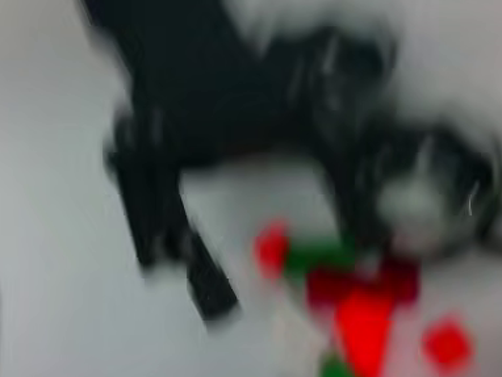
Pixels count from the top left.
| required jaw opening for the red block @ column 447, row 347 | 1.8 centimetres |
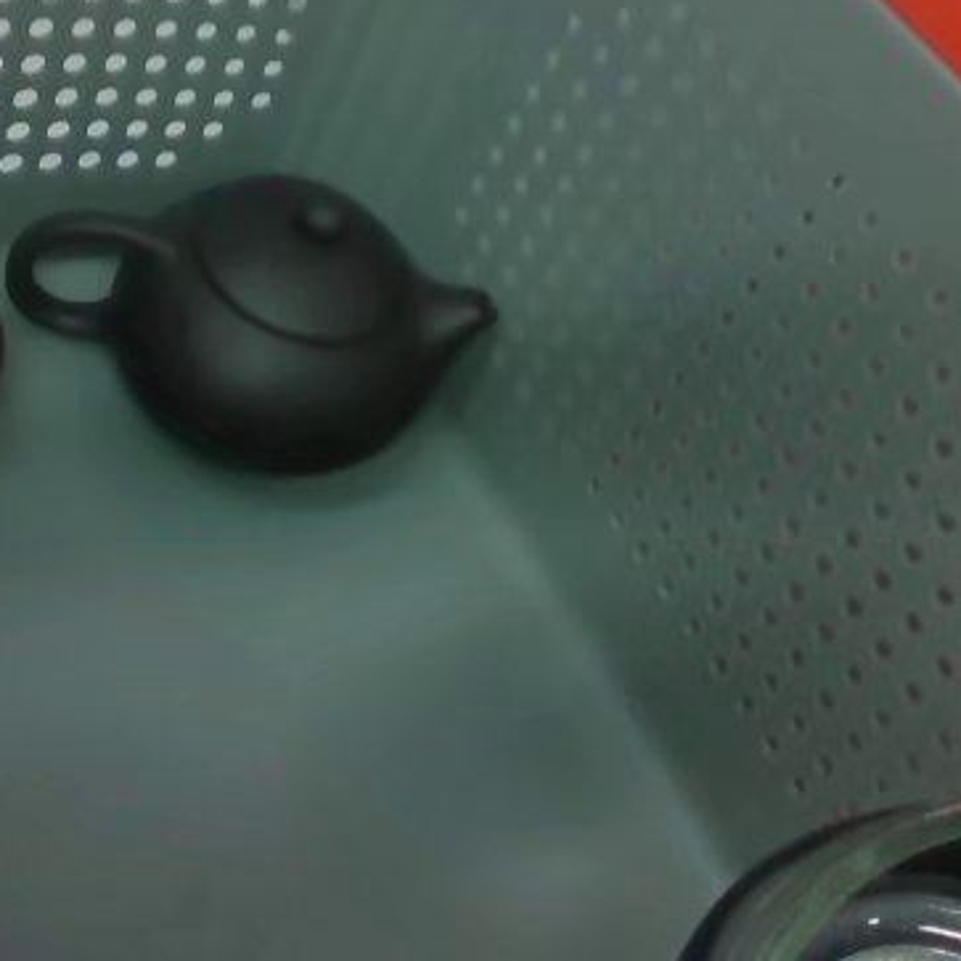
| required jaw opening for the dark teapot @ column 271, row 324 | 8.5 centimetres |
